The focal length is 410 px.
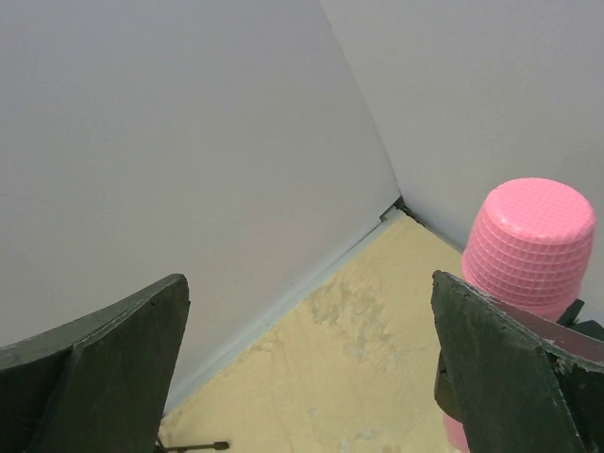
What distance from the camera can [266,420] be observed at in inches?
24.72

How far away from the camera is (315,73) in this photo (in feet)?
1.902

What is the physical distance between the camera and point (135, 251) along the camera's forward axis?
22.88 inches

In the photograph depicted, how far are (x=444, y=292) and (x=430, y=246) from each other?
0.581 m

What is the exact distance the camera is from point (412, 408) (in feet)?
1.770

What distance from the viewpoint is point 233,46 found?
511 millimetres

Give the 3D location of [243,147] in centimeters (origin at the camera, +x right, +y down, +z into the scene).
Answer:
(-8.3, -11.1, 58.2)

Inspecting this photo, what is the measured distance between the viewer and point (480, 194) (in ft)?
1.743

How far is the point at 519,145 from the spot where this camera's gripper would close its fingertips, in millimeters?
349

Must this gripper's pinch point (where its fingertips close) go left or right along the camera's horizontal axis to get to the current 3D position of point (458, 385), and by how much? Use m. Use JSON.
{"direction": "right", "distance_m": 0.045}

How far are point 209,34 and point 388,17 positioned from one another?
0.210 m

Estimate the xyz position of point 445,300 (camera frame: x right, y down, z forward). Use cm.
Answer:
(4.6, 2.4, 13.0)

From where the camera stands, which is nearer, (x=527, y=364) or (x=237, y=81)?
(x=527, y=364)

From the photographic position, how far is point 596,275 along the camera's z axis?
1.411 ft

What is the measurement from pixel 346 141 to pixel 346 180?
2.84 inches

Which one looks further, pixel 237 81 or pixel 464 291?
pixel 237 81

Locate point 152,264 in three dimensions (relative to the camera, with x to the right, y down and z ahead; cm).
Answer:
(-21.9, 5.6, 60.4)

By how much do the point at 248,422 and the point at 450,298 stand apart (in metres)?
0.602

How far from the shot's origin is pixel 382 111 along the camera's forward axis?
0.614 metres

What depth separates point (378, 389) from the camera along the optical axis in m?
0.578

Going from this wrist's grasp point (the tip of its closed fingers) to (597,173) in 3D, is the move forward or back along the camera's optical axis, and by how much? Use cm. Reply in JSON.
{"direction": "forward", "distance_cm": 18.9}

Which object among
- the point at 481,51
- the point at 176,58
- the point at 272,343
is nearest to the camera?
the point at 481,51

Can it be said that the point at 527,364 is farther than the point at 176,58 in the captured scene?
No

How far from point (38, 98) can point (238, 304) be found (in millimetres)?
425

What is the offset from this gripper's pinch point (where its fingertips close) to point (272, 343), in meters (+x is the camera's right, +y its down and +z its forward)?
(-0.053, 0.176, 0.568)

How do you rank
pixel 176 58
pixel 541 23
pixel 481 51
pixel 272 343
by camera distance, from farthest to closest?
pixel 272 343 → pixel 176 58 → pixel 481 51 → pixel 541 23

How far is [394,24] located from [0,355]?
46.4 cm
